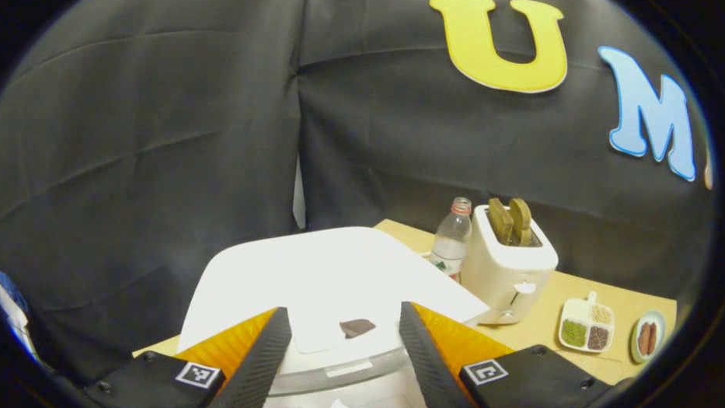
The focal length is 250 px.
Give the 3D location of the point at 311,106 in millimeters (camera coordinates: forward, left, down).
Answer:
(633, 139, -311)

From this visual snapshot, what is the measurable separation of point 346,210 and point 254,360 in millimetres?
639

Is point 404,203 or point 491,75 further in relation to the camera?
point 404,203

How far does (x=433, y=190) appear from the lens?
0.54 meters

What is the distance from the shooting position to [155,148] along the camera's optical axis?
0.38 m

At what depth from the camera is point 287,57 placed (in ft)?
1.71

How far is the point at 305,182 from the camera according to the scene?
764 mm

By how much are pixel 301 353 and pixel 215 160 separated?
20.76 inches

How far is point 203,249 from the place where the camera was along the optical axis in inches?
20.25

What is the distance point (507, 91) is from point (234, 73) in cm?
58.8

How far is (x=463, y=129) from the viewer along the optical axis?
44.7cm

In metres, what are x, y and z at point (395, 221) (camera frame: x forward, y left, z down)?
(0.628, -0.086, 0.052)

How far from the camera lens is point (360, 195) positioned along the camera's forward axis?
66.1 cm

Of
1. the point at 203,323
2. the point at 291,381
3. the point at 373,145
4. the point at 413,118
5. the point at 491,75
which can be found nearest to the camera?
the point at 291,381

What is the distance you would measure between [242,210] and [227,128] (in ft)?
0.76

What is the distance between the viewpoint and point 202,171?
47.3 cm

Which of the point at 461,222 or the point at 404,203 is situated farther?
the point at 404,203

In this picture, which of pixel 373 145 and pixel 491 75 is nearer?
pixel 491 75

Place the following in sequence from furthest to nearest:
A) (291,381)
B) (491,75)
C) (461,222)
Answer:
(491,75), (461,222), (291,381)

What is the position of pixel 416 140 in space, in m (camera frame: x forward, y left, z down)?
(0.512, -0.119, -0.156)

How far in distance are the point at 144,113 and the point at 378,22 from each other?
57.3 centimetres

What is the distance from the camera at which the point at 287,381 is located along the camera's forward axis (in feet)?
0.33

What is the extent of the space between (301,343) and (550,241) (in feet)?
1.73
